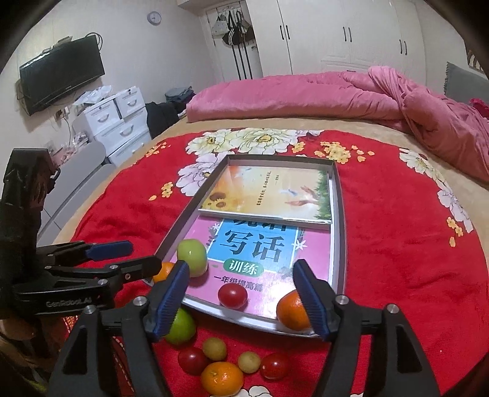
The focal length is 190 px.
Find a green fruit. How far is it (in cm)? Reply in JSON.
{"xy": [191, 251], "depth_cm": 21.0}
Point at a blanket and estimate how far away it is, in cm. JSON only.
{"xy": [377, 98], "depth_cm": 45.6}
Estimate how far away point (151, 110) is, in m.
1.320
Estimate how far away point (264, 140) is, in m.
0.454
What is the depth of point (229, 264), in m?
0.231
